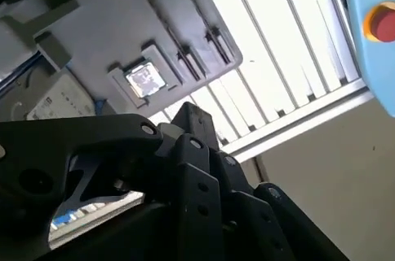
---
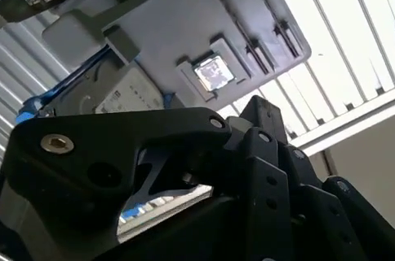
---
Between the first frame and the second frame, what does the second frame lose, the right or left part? Right
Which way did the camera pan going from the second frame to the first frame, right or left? Right
